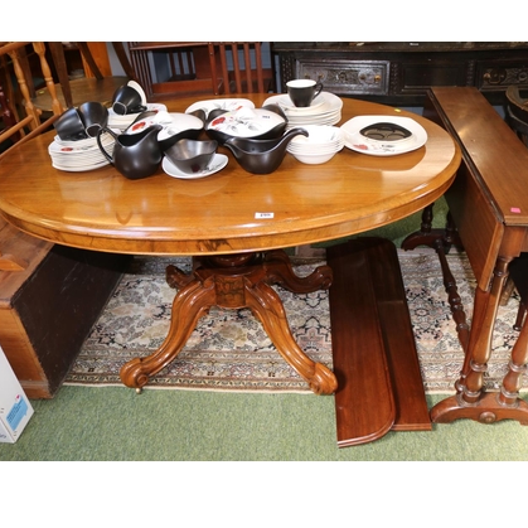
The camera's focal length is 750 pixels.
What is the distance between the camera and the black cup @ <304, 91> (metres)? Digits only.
2.18
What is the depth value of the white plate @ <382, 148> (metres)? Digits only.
2.03
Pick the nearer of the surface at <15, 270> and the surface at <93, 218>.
surface at <93, 218>
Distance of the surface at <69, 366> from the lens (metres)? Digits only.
2.42
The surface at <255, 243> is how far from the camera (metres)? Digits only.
1.73
